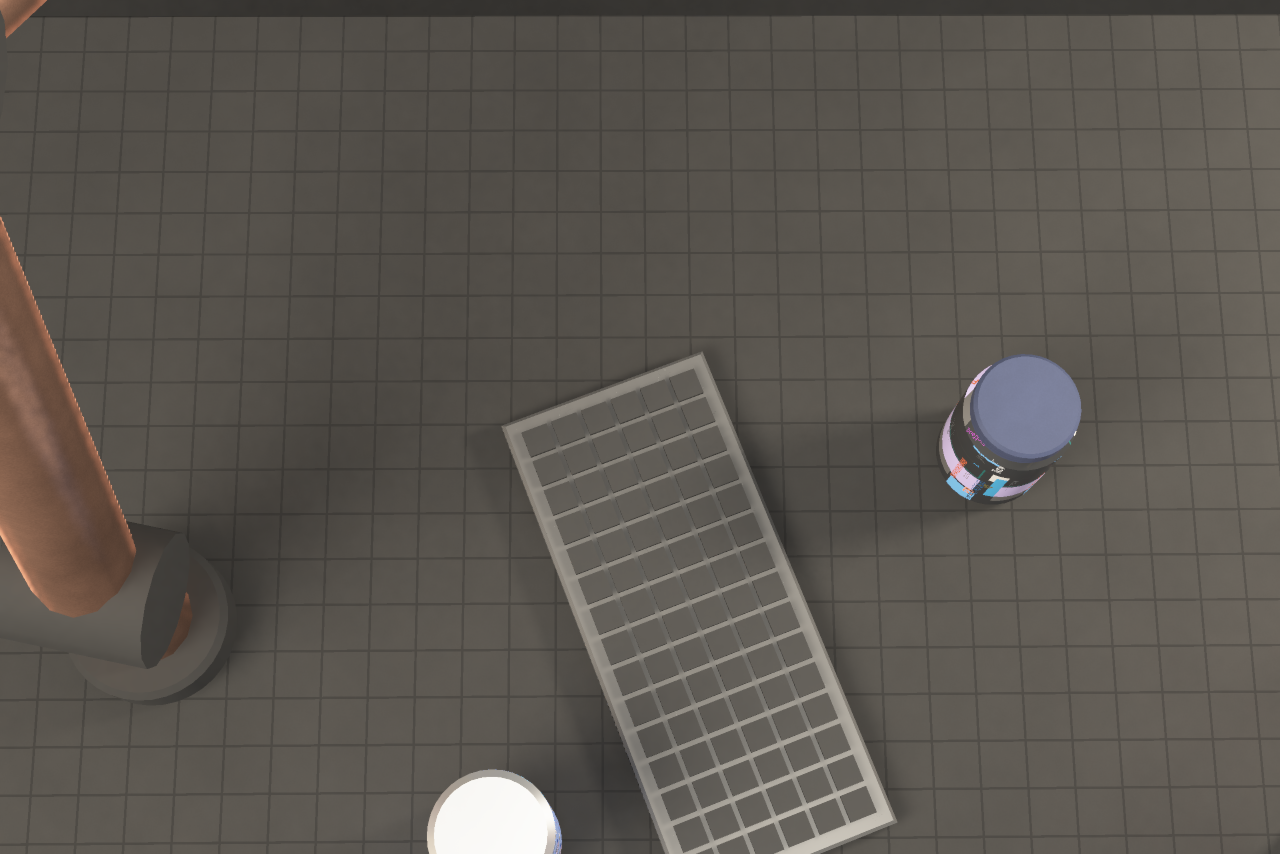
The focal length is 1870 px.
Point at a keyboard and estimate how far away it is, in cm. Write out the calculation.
Location: (696, 620)
Edge pixels: (593, 666), (798, 584)
Size in pixels = √((798 − 593)² + (666 − 584)²) = 221 px
Actual size ≈ 13.0 cm
Depth = focal length × actual size ÷ size in pixels = 1870 × 13.0 ÷ 221 = 110.0 cm
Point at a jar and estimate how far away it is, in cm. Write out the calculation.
Location: (1008, 429)
Edge pixels: (967, 390), (1049, 468)
Size in pixels = √((1049 − 967)² + (468 − 390)²) = 113 px
Actual size ≈ 6.3 cm
Depth = focal length × actual size ÷ size in pixels = 1870 × 6.3 ÷ 113 = 104.3 cm
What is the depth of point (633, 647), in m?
1.09
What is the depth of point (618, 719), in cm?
107.9
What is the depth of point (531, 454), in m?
1.11
